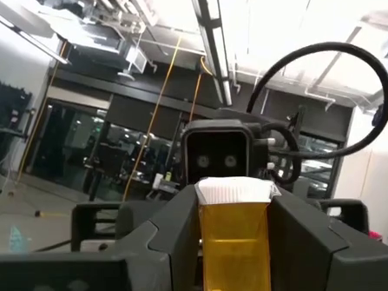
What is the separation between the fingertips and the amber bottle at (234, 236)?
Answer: roughly 0.7 in
